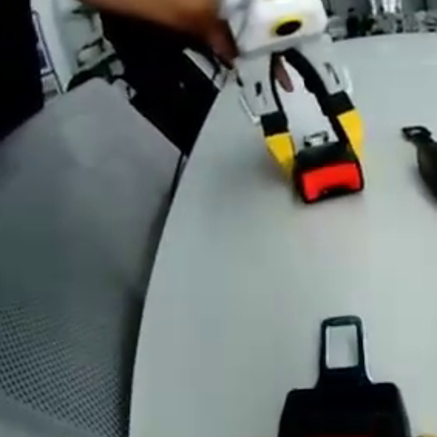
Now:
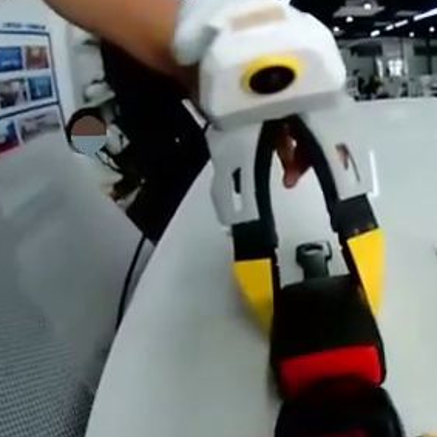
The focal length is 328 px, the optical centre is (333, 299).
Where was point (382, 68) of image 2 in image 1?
[375, 6]
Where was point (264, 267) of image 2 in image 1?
[285, 139]
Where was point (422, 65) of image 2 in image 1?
[417, 2]
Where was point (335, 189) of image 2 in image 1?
[325, 89]
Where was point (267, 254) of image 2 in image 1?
[286, 131]
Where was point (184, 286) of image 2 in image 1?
[221, 171]
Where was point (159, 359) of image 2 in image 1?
[211, 208]
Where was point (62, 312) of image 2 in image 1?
[128, 196]
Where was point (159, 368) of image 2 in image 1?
[212, 212]
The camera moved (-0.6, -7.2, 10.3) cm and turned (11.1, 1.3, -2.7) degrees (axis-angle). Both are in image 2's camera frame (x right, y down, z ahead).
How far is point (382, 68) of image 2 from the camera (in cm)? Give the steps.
Same point in image 1: (375, 6)
Lens distortion: too large to triangulate
Estimated depth ≈ 494.4 cm
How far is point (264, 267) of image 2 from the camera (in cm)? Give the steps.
Same point in image 1: (285, 139)
Lens distortion: too large to triangulate
Estimated depth ≈ 17.5 cm
